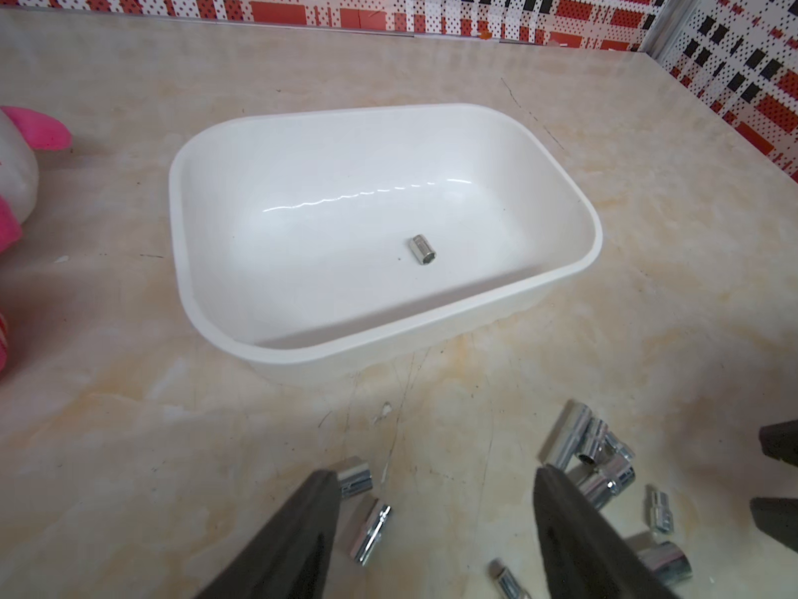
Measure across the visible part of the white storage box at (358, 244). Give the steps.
True size ≈ 24.2 cm
Endpoints: (173, 259), (602, 225)
Size in the image = √((602 − 173)² + (259 − 225)²) = 430 px
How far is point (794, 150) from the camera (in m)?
0.527
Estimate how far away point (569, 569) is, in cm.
7.5
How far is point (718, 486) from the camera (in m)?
0.217
